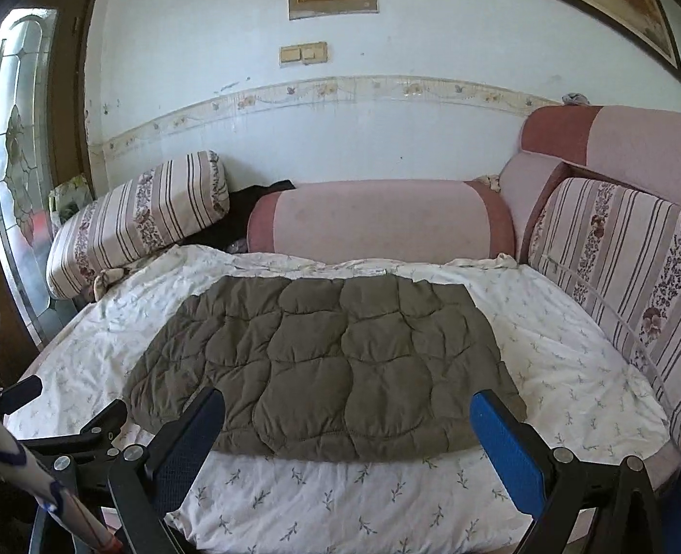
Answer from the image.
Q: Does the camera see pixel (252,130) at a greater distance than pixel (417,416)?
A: Yes.
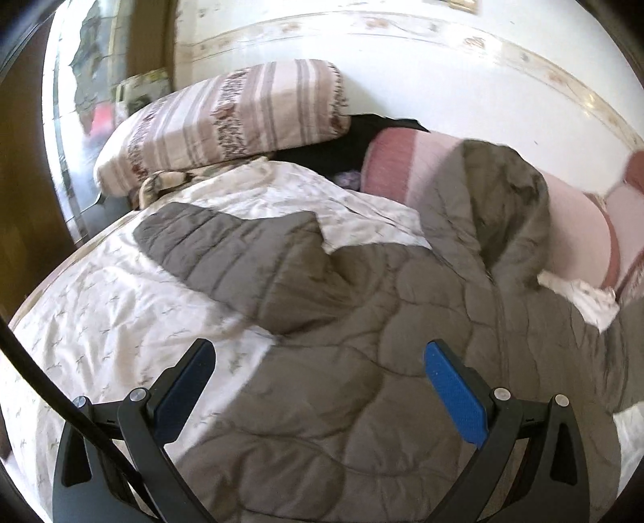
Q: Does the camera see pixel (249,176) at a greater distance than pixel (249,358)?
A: Yes.
